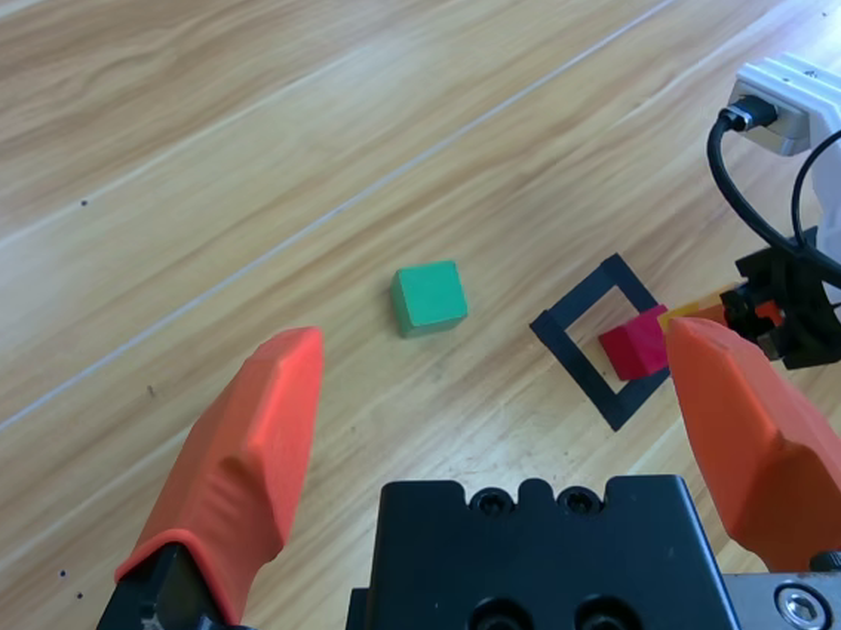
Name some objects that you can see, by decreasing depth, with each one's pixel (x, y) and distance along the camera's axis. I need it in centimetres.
1. black square frame: [551, 326], 44.5 cm
2. green cube: [429, 298], 38.4 cm

